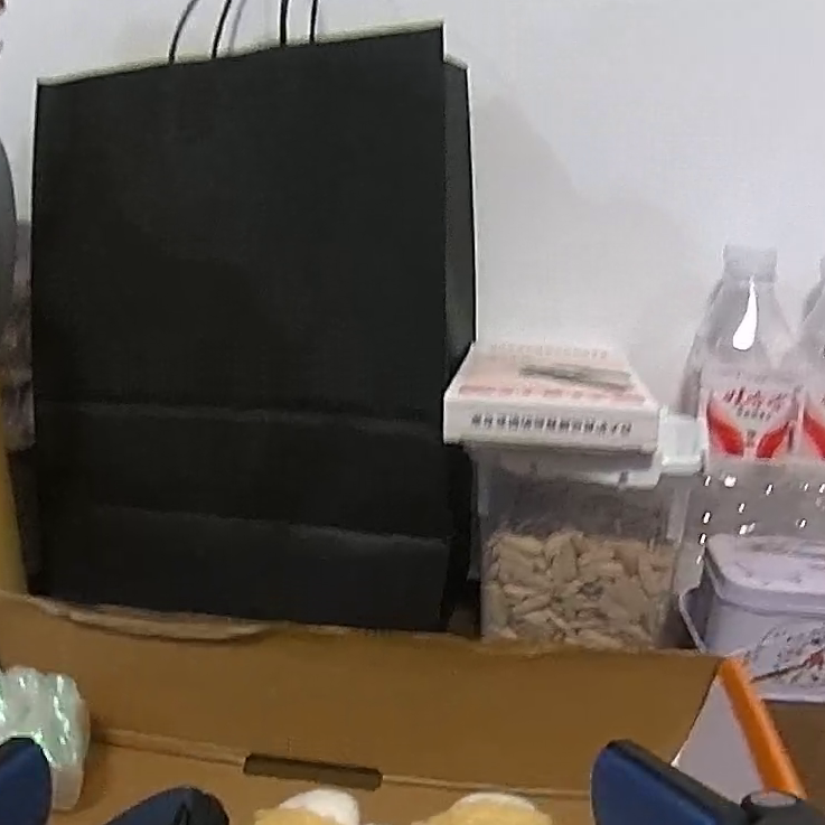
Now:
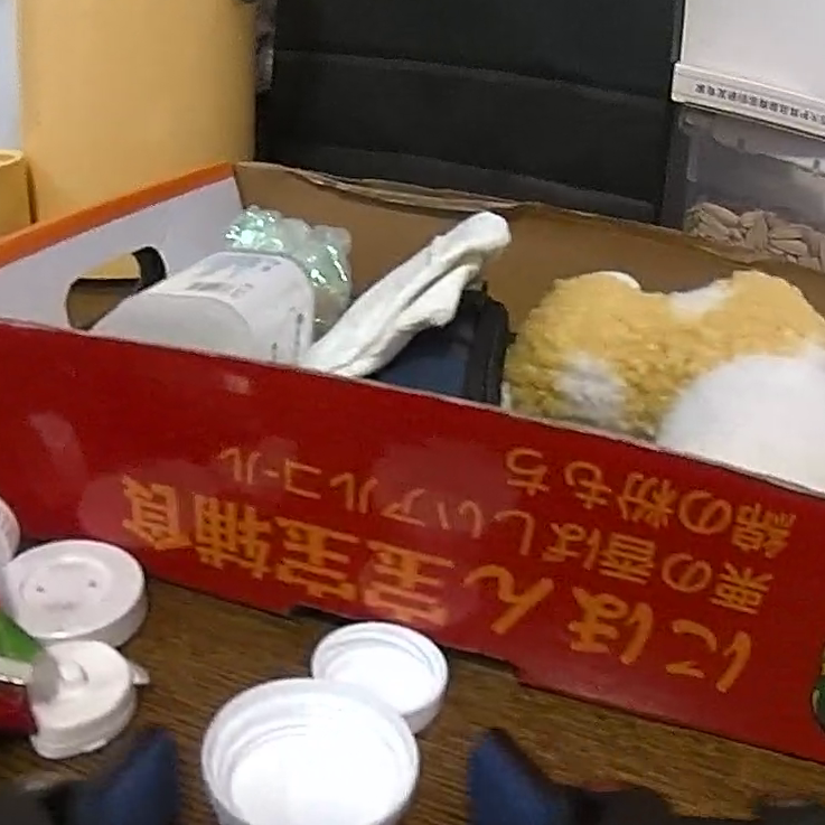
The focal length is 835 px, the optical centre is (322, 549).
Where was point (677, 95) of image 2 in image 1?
[450, 433]
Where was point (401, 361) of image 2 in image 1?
out of view
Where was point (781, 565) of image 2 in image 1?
out of view
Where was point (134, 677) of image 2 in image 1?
out of view
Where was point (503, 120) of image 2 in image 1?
[274, 465]
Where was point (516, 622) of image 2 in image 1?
out of view
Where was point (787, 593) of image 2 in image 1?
out of view
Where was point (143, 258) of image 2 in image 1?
out of view
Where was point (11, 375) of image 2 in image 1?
out of view
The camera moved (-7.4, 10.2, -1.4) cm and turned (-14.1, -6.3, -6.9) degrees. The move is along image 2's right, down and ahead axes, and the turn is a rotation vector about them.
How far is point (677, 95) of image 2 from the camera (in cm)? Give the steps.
Same point in image 1: (450, 433)
Lens distortion: too large to triangulate
Depth ≈ 35.3 cm
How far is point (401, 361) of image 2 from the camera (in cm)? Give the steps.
Same point in image 1: out of view, so can't triangulate
Depth ≈ 22.5 cm
